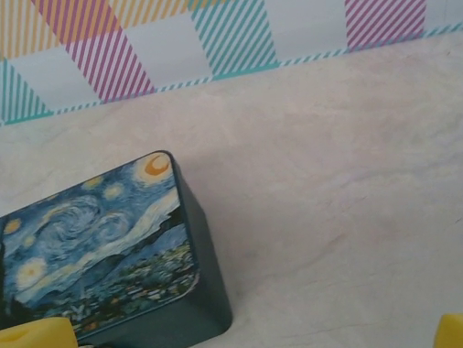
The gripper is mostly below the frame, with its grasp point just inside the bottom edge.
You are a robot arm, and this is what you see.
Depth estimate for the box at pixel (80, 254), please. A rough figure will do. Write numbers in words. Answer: twenty-four centimetres
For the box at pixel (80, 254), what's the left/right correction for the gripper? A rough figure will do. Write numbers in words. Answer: eleven centimetres to the left
